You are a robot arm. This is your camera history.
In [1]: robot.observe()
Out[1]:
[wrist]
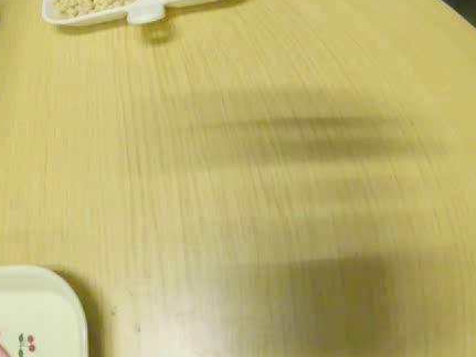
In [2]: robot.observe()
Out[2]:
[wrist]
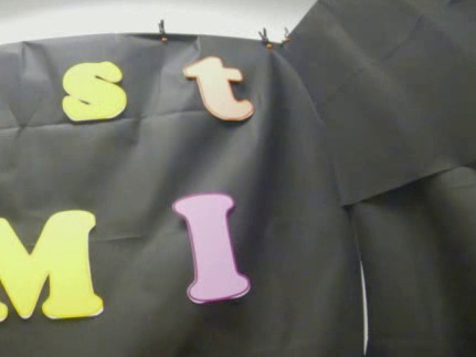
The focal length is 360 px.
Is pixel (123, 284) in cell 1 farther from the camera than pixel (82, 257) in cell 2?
No.
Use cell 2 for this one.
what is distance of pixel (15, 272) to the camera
691 mm.
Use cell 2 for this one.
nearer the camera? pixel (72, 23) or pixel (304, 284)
Pixel (304, 284).
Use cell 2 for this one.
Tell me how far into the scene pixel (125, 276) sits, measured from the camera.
774 mm.
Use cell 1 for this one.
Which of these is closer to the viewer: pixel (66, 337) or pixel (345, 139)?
Pixel (66, 337).
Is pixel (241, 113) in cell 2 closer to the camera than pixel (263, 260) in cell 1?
No.
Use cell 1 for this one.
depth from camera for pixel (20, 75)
203 mm.
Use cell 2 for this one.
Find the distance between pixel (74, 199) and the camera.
825 mm.
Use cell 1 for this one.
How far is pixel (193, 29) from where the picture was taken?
208 mm.
